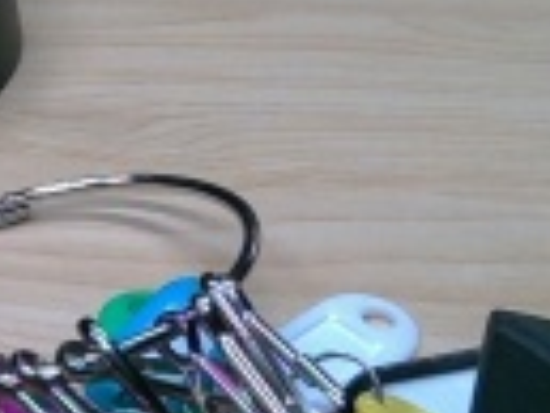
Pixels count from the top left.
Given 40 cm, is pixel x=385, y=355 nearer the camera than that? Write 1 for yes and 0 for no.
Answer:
1
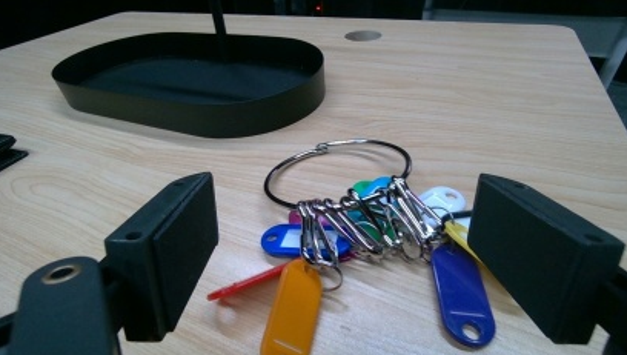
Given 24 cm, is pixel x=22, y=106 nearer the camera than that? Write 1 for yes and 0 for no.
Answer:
0
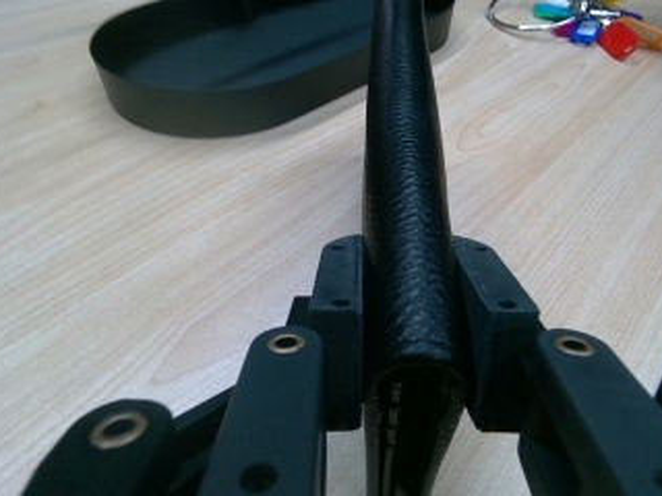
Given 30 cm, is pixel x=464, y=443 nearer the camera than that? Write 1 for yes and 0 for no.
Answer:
1
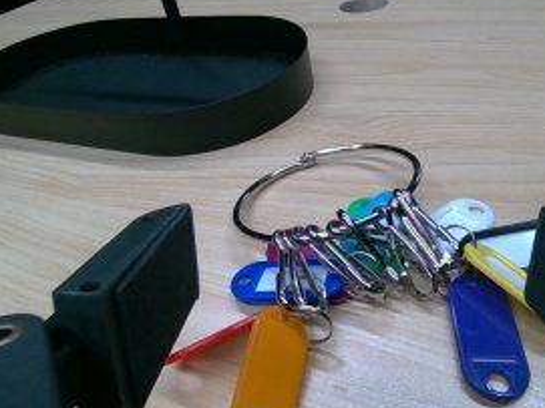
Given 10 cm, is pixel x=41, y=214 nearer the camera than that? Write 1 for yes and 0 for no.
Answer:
0
